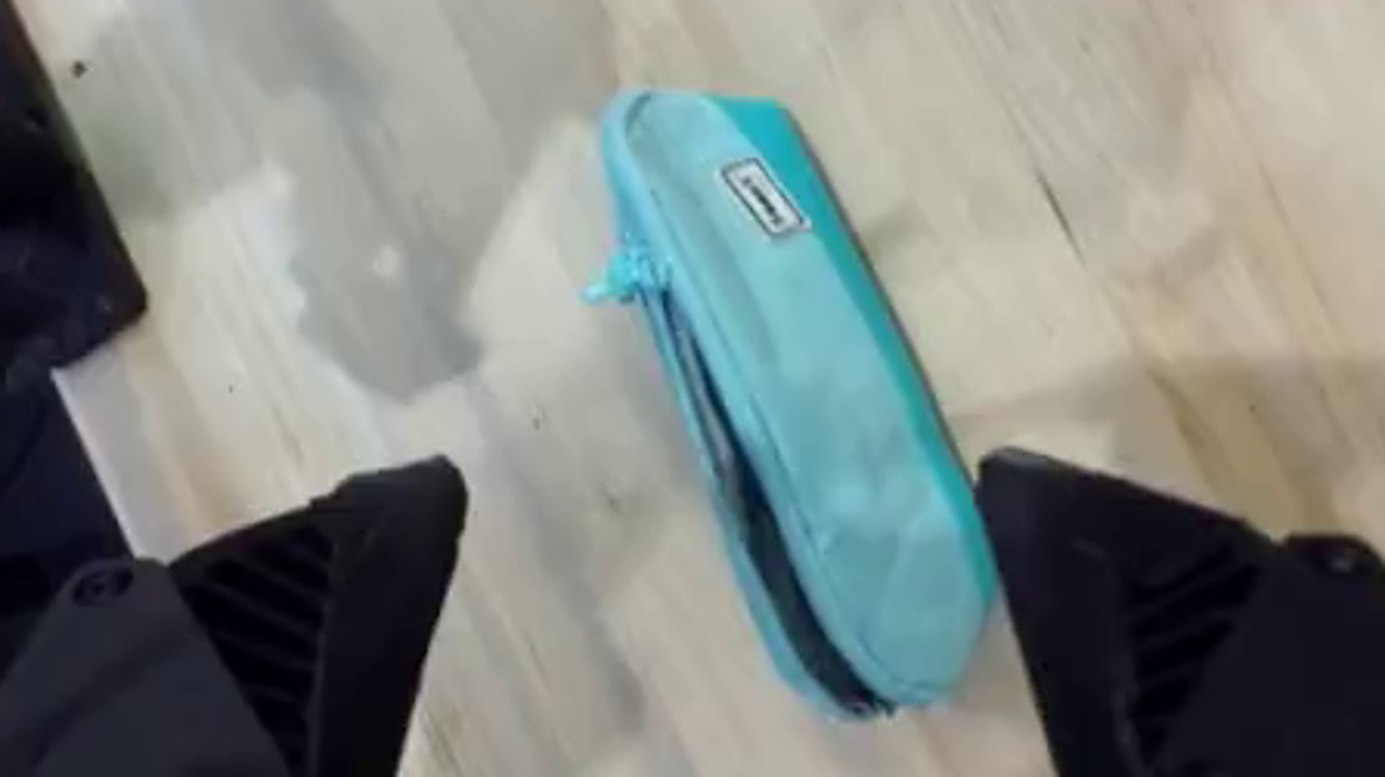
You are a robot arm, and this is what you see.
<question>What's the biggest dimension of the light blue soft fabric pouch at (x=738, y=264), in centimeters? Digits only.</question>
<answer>23</answer>
